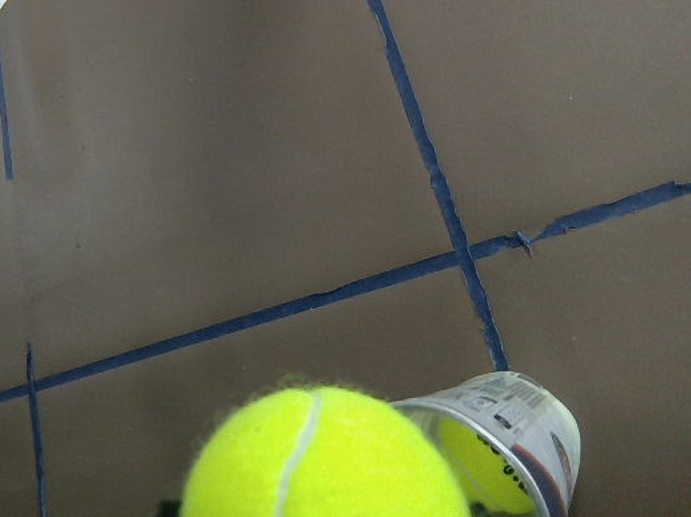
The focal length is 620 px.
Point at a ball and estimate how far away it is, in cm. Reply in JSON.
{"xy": [317, 450], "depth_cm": 12.2}
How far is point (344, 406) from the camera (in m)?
0.13
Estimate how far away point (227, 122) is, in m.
0.51
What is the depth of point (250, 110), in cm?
50.2
